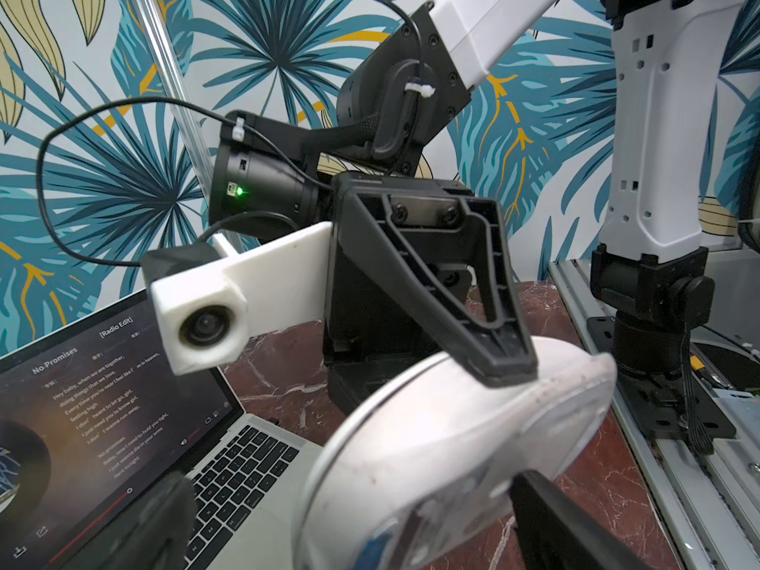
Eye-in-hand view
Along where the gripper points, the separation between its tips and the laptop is 0.154 m.
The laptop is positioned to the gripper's left.
